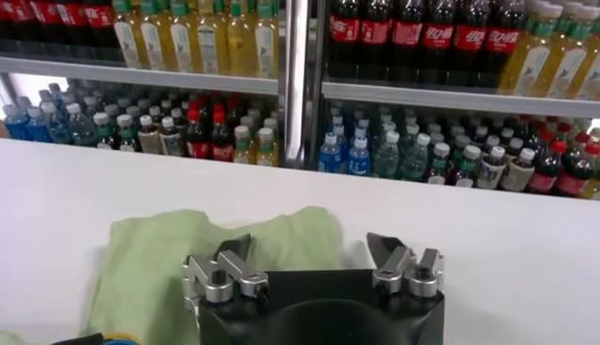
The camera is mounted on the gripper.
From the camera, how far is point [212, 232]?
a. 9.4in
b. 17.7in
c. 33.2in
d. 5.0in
a. 9.4in
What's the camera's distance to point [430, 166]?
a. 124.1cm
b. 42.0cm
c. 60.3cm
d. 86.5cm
d. 86.5cm
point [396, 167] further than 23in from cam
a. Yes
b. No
a. Yes
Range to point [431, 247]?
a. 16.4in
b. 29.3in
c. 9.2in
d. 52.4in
c. 9.2in
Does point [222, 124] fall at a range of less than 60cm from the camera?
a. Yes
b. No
b. No
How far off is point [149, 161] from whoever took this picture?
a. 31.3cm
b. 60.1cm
a. 31.3cm
